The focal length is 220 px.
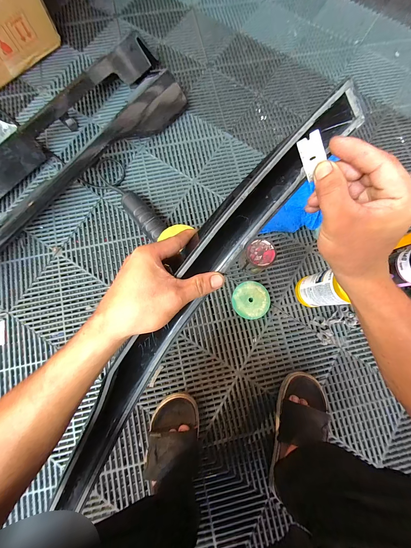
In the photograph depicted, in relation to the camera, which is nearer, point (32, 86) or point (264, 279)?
point (264, 279)

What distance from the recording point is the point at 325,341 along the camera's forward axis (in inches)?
22.96

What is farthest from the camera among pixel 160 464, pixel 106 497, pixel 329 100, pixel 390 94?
pixel 390 94

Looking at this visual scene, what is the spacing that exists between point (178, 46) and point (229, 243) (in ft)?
3.041

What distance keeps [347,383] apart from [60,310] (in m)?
0.781

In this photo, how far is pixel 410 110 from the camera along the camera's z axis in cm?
73.2

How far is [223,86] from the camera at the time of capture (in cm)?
74.4

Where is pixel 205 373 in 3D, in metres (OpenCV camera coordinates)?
(-0.001, 0.260, 0.577)

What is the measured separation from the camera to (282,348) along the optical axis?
23.19 inches

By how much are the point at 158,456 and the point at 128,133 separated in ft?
2.820

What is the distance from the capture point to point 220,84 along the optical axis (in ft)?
2.442

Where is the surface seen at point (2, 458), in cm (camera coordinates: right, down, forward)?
(-17.2, 15.6, 18.7)

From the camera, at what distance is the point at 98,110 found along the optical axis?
28.14 inches

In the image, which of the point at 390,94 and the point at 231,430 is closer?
the point at 231,430

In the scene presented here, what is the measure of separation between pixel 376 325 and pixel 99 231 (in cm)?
65.6

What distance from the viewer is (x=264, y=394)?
0.563 m

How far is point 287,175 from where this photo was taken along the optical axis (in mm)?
226

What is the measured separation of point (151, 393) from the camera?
1.830ft

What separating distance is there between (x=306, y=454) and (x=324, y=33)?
1285mm

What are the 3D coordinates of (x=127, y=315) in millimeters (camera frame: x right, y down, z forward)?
(-72, 38, 202)

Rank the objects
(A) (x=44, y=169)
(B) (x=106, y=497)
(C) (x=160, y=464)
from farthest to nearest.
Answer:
(A) (x=44, y=169) → (B) (x=106, y=497) → (C) (x=160, y=464)

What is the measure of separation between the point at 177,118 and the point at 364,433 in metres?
1.029
